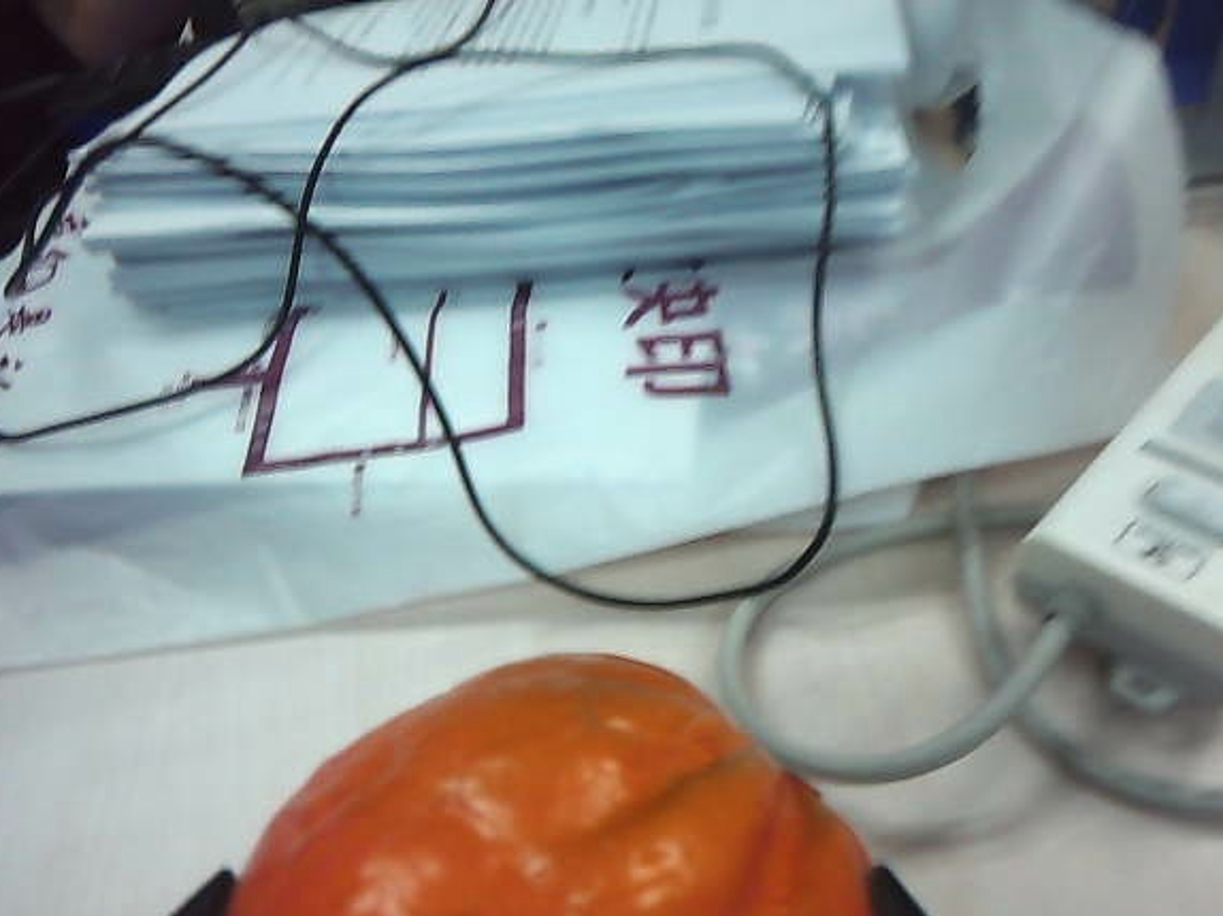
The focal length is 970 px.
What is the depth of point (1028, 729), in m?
0.251
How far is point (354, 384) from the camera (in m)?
0.342
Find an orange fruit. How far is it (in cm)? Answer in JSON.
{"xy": [559, 842], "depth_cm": 8.2}
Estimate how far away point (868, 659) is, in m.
0.273
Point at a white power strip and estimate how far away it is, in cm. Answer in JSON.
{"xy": [1179, 537], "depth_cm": 23.6}
